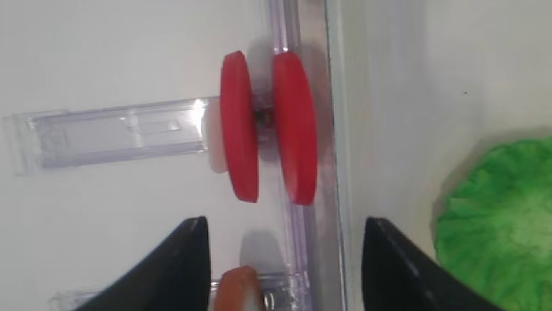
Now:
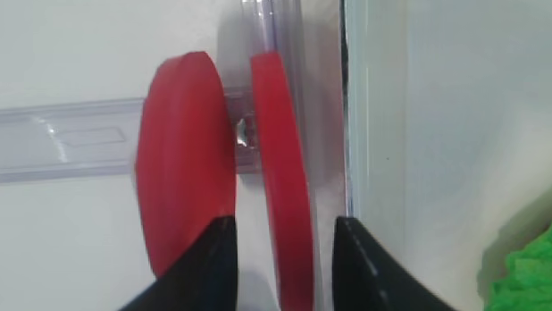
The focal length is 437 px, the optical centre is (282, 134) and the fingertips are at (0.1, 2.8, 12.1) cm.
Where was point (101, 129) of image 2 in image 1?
[165, 121]
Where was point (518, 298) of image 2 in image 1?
[457, 230]
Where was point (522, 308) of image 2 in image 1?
[461, 238]
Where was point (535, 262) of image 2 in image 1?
[464, 201]
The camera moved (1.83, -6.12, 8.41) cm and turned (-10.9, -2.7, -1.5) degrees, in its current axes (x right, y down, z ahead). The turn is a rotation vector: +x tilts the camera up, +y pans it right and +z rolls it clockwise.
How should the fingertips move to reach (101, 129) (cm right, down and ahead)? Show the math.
Same point in image 1: (165, 121)
Lens distortion: small
With the camera's turn undone = (165, 121) rotated by (10.9, 2.7, 1.5) degrees = (186, 34)
Shift in y = 34 - 129 = -95 px
Pixels from centre = 34 - 134 = -100 px
Depth = (focal length * move down - pixels from centre * move ahead) / shift = (437 * (-6.12) - (-100) * 8.41) / (-95) = (-2674.44 - (-841)) / (-95) = -1833.44 / (-95) = 19.3 cm
Right of the camera = (x - centre x) * depth / focal length = (101 - 282) * 19.3 / 437 = -8.0 cm
Down from the camera = (y - centre y) * depth / focal length = (129 - 134) * 19.3 / 437 = -0.2 cm
Offset = (right, down, depth) - fingertips = (-8.0, -0.2, 19.3) - (0.1, 2.8, 12.1) = (-8.1, -3.0, 7.2) cm
Between the fingers? no
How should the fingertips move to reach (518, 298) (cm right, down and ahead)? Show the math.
Same point in image 1: (457, 230)
Lens distortion: small
With the camera's turn undone = (457, 230) rotated by (10.9, 2.7, 1.5) degrees = (475, 151)
Shift in y = 151 - 298 = -147 px
Pixels from centre = 151 - 134 = 17 px
Depth = (focal length * move down - pixels from centre * move ahead) / shift = (437 * (-6.12) - 17 * 8.41) / (-147) = (-2674.44 - 142.97) / (-147) = -2817.41 / (-147) = 19.2 cm
Right of the camera = (x - centre x) * depth / focal length = (518 - 282) * 19.2 / 437 = 10.4 cm
Down from the camera = (y - centre y) * depth / focal length = (298 - 134) * 19.2 / 437 = 7.2 cm
Offset = (right, down, depth) - fingertips = (10.4, 7.2, 19.2) - (0.1, 2.8, 12.1) = (10.3, 4.4, 7.1) cm
Between the fingers? no
